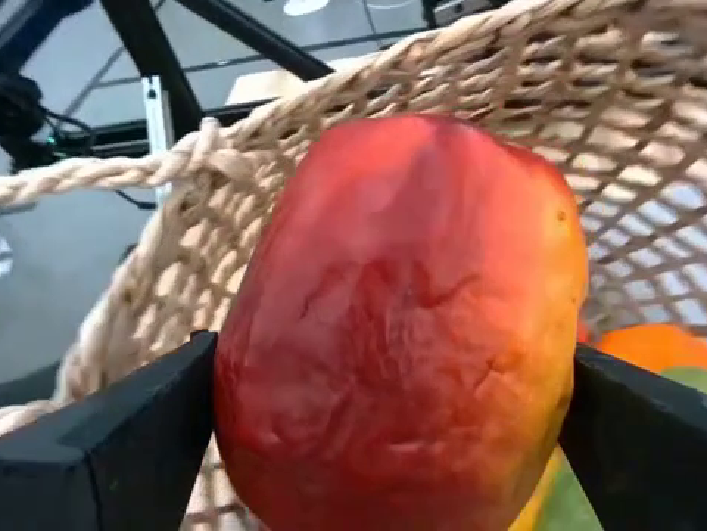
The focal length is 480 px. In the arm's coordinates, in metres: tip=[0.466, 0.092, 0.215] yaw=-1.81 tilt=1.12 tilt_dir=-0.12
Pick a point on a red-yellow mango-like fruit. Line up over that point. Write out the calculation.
Red-yellow mango-like fruit: pixel (410, 316)
Going straight down, the gripper lands at: (386, 350)
Offset right in the picture ≈ 0.007 m
Offset up in the picture ≈ -0.014 m, after correcting for the viewing angle (in raw pixels, the point is above the landing spot)
Picture right, in the arm's axes = (cos(yaw), sin(yaw)) = (cos(-1.81), sin(-1.81)) = (-0.237, -0.972)
Picture up, in the arm's axes = (-sin(yaw), cos(yaw)) = (0.972, -0.237)
Move = offset right × picture right + offset up × picture up = 0.007 × (-0.237, -0.972) + (-0.014) × (0.972, -0.237) = (-0.015, -0.003) m
Goal = tip + move = (0.466, 0.092) + (-0.015, -0.003) = (0.451, 0.089) m
Distance to move = √((-0.015)² + (-0.003)²) = 0.015 m
Lined up before moving (within 0.02 m)? 0.015 < 0.02, so yes
